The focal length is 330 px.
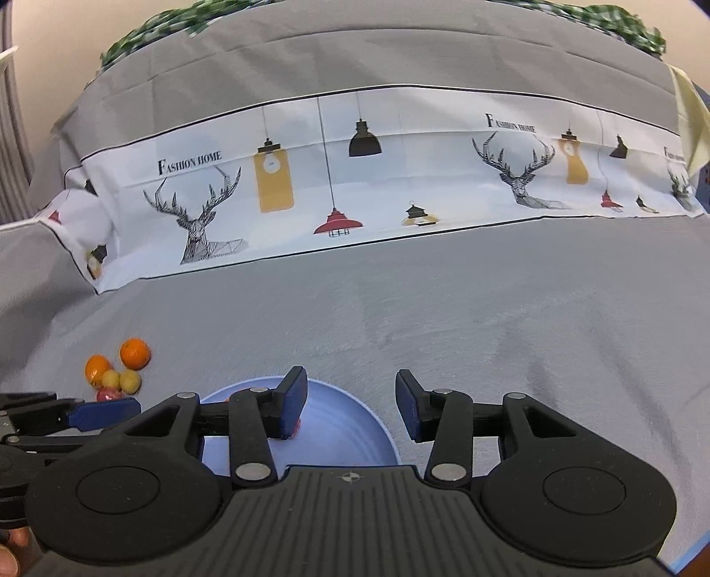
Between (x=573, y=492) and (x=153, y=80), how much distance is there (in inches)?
29.42

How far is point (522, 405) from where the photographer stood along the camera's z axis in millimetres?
81

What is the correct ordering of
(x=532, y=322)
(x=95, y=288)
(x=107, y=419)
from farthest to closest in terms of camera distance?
(x=95, y=288), (x=532, y=322), (x=107, y=419)

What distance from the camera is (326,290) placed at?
41.5 centimetres

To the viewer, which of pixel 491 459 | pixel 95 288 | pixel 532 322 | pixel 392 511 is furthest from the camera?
pixel 95 288

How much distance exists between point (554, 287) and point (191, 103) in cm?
66.4

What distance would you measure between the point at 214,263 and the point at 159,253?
142 millimetres

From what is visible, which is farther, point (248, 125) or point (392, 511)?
point (248, 125)

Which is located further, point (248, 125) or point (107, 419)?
point (248, 125)

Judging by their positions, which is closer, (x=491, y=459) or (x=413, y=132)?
(x=491, y=459)

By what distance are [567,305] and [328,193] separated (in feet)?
1.381

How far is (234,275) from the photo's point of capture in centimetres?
46.8

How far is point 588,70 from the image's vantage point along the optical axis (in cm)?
46.5

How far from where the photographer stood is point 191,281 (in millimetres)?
466

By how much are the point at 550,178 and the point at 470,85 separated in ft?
0.806

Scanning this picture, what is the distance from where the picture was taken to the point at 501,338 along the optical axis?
12.57 inches

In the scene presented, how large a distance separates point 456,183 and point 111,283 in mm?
661

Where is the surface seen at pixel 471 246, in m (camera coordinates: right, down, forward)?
(0.176, -0.077, 0.464)

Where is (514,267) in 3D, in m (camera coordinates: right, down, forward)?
(0.220, -0.041, 0.411)

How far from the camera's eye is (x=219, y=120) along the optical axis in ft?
1.652

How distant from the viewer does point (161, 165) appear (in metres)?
0.511

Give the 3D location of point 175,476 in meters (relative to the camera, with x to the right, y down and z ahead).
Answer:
(-0.034, 0.034, 0.050)

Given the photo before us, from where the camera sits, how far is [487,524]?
4.4 centimetres
